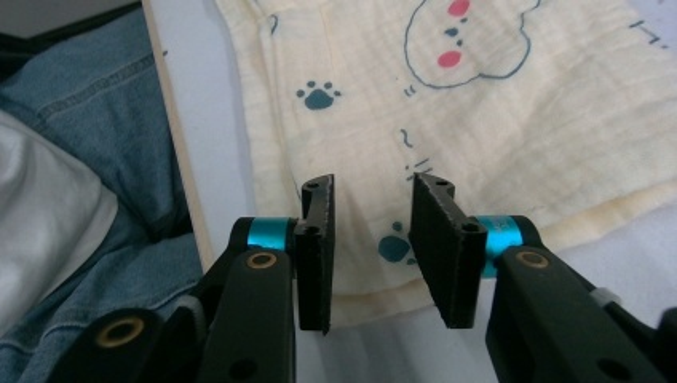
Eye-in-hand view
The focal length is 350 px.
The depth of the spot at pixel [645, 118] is 12 cm.
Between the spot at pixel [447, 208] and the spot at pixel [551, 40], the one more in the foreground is the spot at pixel [447, 208].
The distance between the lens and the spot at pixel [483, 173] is 12 cm.
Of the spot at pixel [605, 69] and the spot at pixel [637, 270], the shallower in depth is the spot at pixel [637, 270].
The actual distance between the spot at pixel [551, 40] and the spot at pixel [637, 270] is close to 9 cm.
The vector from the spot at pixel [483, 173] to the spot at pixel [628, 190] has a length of 4 cm.
